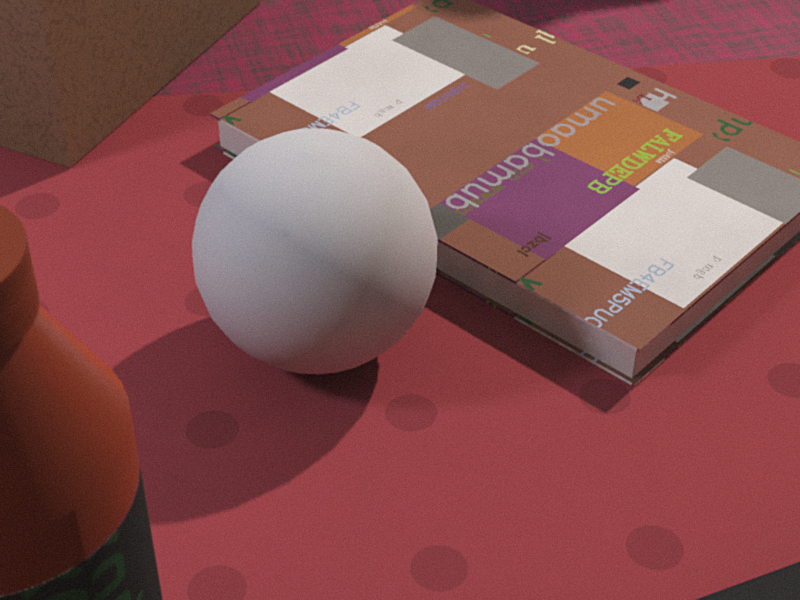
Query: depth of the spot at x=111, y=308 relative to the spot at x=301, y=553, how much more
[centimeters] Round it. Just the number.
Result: 7
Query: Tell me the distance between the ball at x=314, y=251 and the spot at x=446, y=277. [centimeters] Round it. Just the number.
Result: 8
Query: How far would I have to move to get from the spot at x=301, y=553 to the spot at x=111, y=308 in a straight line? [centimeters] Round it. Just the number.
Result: 11
